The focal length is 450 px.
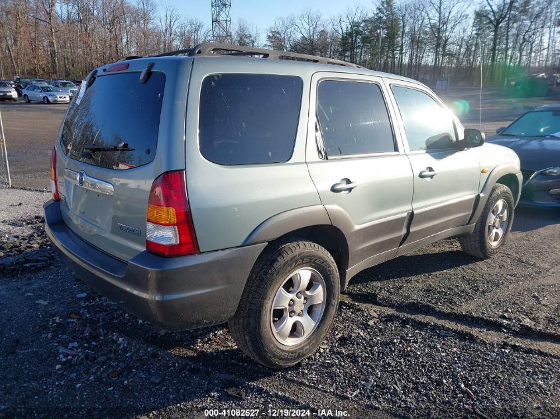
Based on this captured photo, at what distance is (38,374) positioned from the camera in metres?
2.84

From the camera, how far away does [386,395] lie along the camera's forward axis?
2.70m

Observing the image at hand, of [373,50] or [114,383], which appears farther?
[373,50]

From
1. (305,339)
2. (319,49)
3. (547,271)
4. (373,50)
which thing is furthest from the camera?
(373,50)

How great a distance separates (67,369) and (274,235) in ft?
5.32

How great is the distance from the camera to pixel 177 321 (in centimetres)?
247

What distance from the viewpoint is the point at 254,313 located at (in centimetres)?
269

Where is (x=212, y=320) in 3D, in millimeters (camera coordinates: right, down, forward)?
(-389, 637, 2570)

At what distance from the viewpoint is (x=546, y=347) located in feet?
10.6

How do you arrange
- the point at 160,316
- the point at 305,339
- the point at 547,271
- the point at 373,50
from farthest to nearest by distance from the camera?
the point at 373,50 > the point at 547,271 > the point at 305,339 > the point at 160,316

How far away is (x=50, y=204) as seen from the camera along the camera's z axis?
3.57 meters

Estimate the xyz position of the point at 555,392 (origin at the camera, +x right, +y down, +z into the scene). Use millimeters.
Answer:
(1685, 1118, 2729)

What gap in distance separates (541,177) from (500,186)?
2.20 m

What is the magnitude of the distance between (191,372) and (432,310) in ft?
6.80

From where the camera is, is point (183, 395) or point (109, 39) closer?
point (183, 395)

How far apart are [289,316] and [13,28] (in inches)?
3236

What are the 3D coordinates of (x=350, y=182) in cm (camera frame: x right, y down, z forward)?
(50, -19, 318)

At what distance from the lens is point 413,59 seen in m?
70.9

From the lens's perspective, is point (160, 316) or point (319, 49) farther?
point (319, 49)

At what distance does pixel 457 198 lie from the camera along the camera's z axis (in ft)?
14.0

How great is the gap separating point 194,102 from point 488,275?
3537mm

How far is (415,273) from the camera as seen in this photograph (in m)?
4.55

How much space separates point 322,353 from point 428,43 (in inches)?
2956
